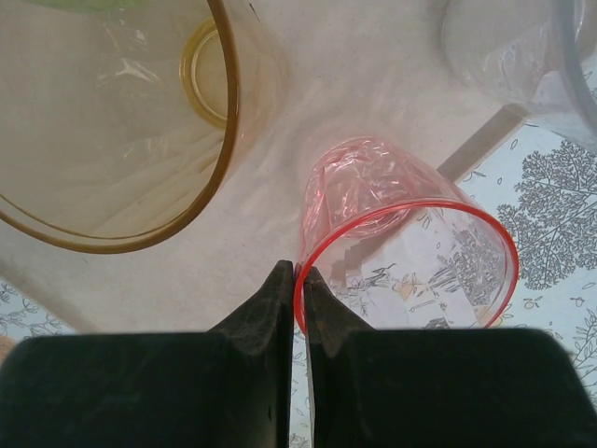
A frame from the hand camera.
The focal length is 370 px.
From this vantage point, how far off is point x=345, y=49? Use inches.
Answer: 7.6 inches
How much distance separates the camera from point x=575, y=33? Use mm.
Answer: 175 millimetres
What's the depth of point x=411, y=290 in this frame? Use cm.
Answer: 24.6 centimetres
